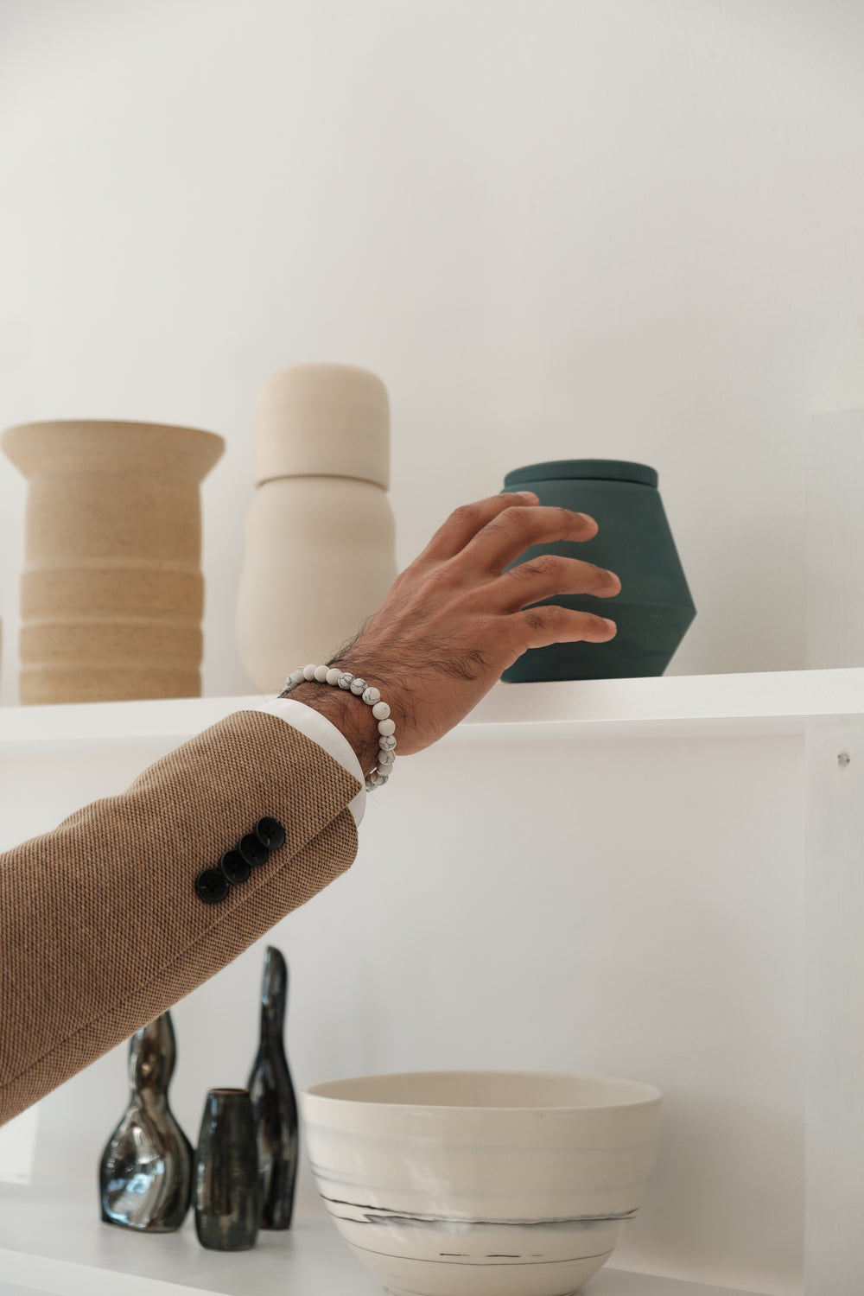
Q1. Ignore everything else; how wide is the teal ceramic jar seen at (619,552)?
A1. 0.14 m.

Q2. How long would the small dark glass vase seen at (275,1101) be if I held it up to a ruler?
A2. 0.21 m.

Q3. what length is the white beaded bracelet seen at (370,700)
A3. 0.07 m.

Q4. How long would the lid of teal jar seen at (581,471) be if I held it up to a ruler?
A4. 0.10 m.

Q5. Need to know how long the white shirt cuff seen at (324,740) is before moving on.
A5. 0.08 m.

